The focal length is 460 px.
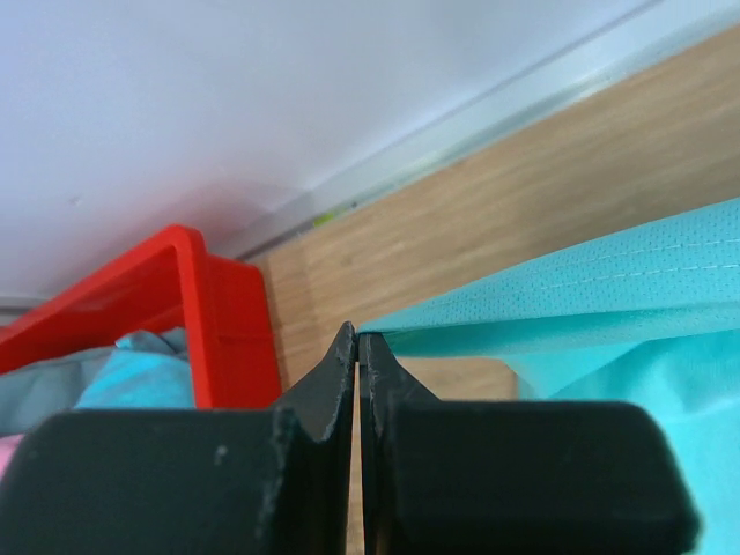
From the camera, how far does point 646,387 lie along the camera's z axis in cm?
19.8

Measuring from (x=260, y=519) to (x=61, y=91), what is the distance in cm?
24.9

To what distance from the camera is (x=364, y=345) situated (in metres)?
0.127

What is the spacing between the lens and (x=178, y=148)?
268 mm

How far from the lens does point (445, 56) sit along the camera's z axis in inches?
9.56

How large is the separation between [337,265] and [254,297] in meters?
0.066

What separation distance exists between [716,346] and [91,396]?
371 mm

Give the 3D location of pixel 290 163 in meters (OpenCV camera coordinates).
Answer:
(-0.055, -0.079, 0.309)

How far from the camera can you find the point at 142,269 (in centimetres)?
30.8

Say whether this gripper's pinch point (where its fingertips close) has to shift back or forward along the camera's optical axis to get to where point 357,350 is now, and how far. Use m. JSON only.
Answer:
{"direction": "back", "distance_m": 0.026}

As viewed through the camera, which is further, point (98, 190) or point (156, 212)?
point (156, 212)

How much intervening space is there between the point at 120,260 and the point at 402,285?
0.641 ft

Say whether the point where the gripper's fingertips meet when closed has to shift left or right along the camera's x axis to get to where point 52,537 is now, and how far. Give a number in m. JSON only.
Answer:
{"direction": "left", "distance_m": 0.017}

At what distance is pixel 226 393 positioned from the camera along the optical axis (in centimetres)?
25.9

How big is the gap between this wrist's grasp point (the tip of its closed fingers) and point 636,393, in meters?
0.135

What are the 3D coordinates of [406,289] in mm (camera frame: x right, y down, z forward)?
(21, 6, 277)

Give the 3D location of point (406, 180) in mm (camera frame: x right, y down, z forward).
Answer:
(24, -67, 306)

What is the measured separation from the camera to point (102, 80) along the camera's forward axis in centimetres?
20.9

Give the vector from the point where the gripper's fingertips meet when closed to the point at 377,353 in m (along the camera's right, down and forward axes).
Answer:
(0.005, 0.001, -0.031)

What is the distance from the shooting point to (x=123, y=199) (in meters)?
0.305

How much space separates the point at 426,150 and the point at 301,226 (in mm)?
114

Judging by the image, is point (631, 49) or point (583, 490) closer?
point (583, 490)

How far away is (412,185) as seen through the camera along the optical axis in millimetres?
283

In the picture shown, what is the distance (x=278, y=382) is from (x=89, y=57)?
0.217 metres

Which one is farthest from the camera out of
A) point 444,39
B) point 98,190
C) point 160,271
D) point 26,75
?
point 160,271

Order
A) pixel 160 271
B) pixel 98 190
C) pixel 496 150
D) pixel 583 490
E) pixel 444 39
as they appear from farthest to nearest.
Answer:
pixel 160 271 > pixel 98 190 > pixel 496 150 > pixel 444 39 > pixel 583 490

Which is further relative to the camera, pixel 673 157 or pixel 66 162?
pixel 66 162
